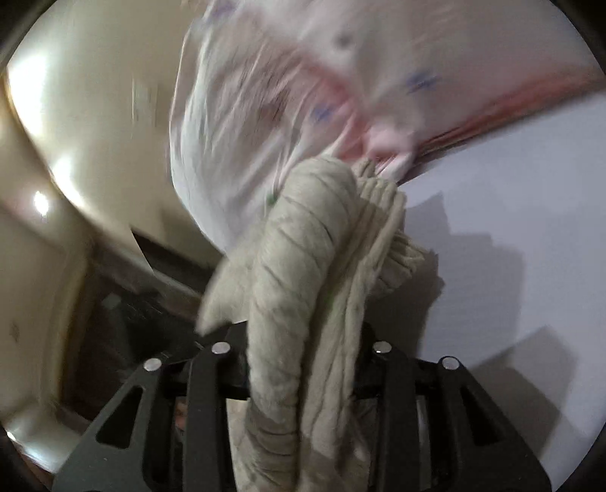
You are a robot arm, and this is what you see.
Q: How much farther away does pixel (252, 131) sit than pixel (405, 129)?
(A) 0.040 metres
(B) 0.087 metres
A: (B) 0.087 metres
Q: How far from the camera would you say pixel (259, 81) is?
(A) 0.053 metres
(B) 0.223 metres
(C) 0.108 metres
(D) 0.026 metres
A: (B) 0.223 metres
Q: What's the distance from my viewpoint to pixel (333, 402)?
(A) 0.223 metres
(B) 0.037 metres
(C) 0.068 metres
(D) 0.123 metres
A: (C) 0.068 metres
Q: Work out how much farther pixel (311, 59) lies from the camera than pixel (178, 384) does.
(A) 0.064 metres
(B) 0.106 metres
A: (B) 0.106 metres
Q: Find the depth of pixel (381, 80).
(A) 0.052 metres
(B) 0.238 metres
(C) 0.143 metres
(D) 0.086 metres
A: (C) 0.143 metres
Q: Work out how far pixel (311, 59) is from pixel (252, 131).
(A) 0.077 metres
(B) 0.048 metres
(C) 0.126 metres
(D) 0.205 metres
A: (C) 0.126 metres
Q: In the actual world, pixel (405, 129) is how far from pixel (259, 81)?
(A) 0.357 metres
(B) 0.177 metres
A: (B) 0.177 metres
